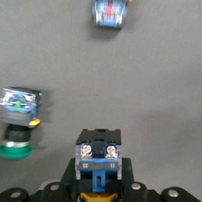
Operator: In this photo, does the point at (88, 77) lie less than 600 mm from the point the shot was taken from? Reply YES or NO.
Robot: YES
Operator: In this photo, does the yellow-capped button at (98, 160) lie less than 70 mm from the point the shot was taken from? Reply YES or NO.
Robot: NO
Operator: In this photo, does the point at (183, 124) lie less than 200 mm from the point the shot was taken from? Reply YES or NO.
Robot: NO
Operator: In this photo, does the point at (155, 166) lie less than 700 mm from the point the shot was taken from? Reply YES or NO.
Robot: YES
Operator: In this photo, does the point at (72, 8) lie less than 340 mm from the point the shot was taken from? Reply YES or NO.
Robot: YES
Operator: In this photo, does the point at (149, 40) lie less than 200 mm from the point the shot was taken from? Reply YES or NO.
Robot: NO
